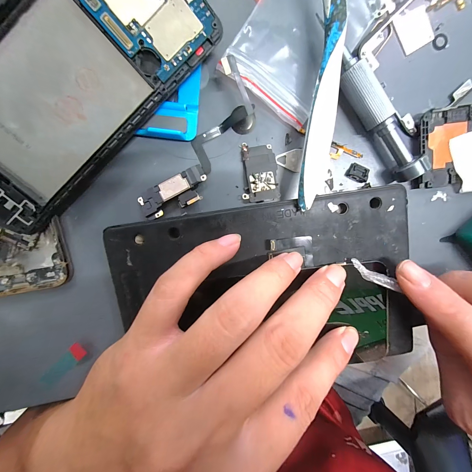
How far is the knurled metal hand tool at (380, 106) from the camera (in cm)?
12.8
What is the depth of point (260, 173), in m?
0.132
